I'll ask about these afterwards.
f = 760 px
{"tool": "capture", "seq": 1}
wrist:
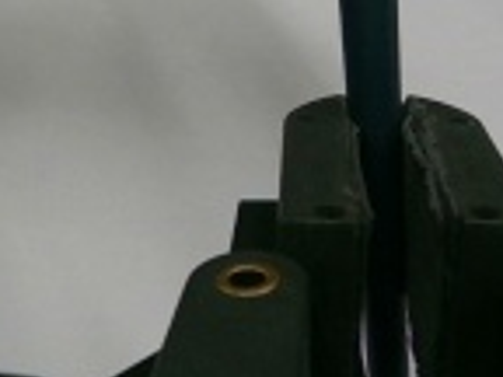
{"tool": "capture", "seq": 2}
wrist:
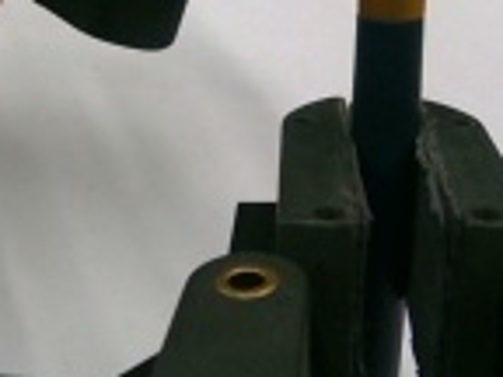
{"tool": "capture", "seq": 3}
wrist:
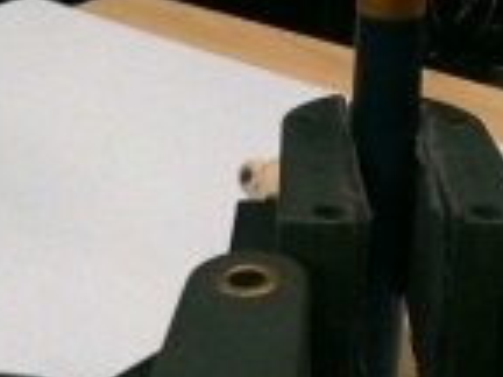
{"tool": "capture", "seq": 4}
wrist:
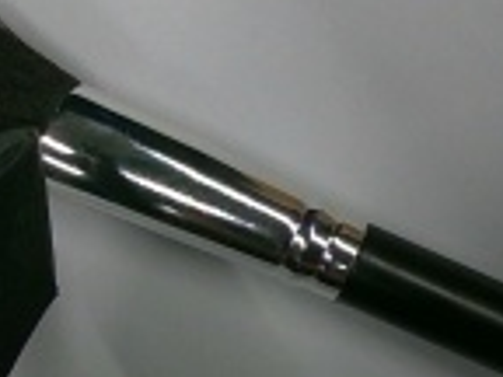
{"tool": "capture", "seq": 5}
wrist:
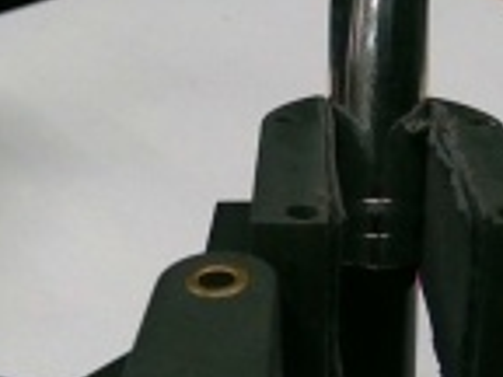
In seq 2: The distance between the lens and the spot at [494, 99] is 304mm.
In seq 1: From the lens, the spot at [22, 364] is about 161mm away.
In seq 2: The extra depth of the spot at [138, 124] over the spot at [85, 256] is 50mm.
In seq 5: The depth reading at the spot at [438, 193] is 81mm.
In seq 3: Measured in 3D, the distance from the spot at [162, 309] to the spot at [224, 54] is 301mm.
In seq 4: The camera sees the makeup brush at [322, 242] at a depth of 102mm.
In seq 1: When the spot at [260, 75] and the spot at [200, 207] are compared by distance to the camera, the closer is the spot at [200, 207].
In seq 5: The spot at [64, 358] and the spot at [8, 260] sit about 68mm from each other.
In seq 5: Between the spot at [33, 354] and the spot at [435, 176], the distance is 209mm.
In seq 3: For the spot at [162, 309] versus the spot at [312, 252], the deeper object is the spot at [162, 309].
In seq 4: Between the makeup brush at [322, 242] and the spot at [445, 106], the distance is 30mm.
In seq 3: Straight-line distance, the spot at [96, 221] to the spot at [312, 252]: 299mm.
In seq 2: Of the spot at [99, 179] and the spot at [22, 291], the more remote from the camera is the spot at [99, 179].
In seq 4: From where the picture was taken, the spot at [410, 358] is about 112mm away.
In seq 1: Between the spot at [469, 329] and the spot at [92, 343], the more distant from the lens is the spot at [92, 343].
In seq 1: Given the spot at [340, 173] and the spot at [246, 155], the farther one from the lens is the spot at [246, 155].
